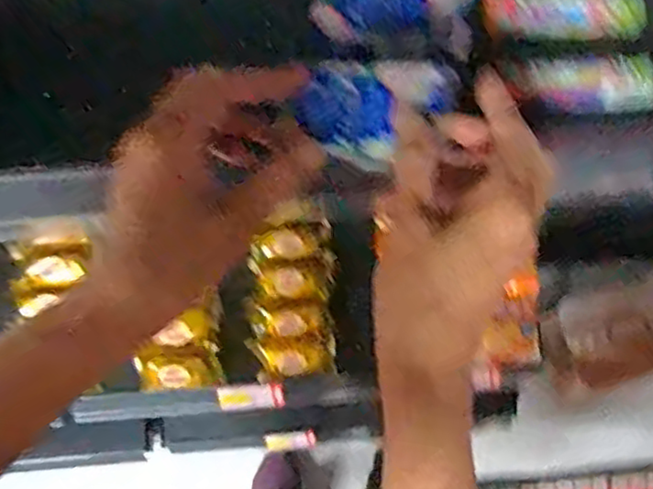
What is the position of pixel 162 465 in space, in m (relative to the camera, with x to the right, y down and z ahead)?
(-0.311, 0.439, 1.418)

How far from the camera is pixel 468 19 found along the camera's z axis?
44.1 cm

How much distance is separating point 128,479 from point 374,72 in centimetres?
123.6

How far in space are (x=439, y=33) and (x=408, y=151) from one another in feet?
0.387

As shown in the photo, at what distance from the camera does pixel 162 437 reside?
1.401 metres

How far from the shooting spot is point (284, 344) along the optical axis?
103.7cm

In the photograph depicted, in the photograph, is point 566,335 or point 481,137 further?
point 566,335

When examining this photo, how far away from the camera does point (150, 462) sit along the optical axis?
4.632ft

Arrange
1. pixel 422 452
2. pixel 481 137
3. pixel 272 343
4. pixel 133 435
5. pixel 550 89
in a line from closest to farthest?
pixel 422 452
pixel 481 137
pixel 550 89
pixel 272 343
pixel 133 435

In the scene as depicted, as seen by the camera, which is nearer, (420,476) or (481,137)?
(420,476)

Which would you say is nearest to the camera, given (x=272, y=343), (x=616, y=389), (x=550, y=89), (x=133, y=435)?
(x=550, y=89)

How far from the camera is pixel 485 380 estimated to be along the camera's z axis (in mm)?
1002

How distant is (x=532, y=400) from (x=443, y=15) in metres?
1.046

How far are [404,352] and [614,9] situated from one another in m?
0.279

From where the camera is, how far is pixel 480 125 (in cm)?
36.3

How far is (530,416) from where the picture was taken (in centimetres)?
132.0

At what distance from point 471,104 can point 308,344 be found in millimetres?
719

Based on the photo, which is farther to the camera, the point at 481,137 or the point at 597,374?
the point at 597,374

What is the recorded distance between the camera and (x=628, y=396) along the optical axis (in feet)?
4.083

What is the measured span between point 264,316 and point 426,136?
0.702 meters

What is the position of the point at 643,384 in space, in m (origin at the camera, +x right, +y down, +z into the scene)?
(0.616, 0.272, 1.230)

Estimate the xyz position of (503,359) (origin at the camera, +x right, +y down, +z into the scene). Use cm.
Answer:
(26.5, 17.1, 98.2)

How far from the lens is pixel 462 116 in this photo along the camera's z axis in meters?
0.365
